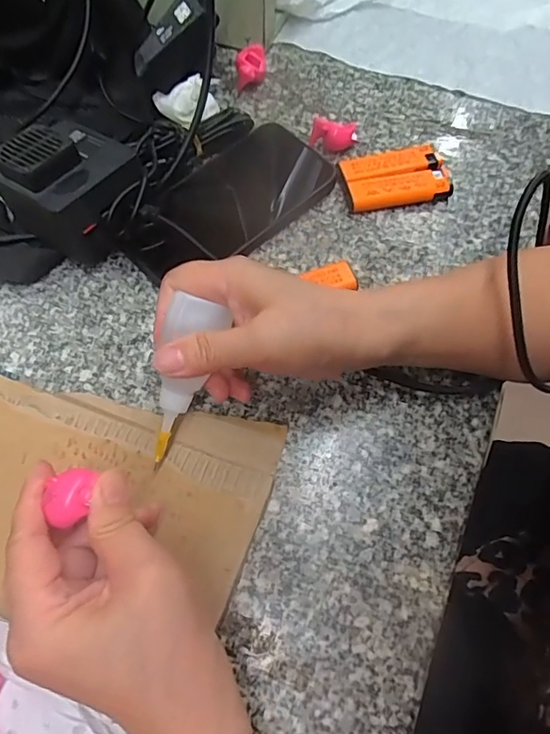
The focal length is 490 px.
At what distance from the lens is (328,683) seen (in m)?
0.25

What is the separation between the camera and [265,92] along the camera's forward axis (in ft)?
1.44

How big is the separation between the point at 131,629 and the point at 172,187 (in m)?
0.31

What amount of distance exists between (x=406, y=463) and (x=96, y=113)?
0.37 m

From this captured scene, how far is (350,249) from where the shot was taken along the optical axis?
0.37 metres

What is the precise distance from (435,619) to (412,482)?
0.07 m

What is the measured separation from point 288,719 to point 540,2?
0.64 metres

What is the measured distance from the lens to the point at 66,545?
22.6 centimetres

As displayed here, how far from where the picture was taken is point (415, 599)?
0.879 feet

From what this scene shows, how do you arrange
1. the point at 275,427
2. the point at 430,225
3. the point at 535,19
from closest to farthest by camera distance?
the point at 275,427
the point at 430,225
the point at 535,19

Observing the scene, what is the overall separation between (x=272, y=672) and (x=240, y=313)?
18.7 centimetres

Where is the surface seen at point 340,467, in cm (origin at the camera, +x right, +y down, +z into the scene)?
(4.0, 6.3, 29.8)

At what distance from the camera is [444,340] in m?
0.28

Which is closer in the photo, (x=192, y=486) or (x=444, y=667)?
(x=192, y=486)

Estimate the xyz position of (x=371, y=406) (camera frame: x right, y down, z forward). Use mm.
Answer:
(62, 27, 315)

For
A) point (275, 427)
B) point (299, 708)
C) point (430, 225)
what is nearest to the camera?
point (299, 708)

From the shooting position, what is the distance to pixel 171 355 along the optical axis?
246 millimetres

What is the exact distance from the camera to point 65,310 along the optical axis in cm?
34.1

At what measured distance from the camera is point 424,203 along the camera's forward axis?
385mm

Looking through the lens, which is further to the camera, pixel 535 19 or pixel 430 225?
pixel 535 19

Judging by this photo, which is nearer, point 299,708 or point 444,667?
point 299,708

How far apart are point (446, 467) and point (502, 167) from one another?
10.22 inches

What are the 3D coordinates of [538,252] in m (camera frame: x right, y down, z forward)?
(0.165, -0.070, 0.311)
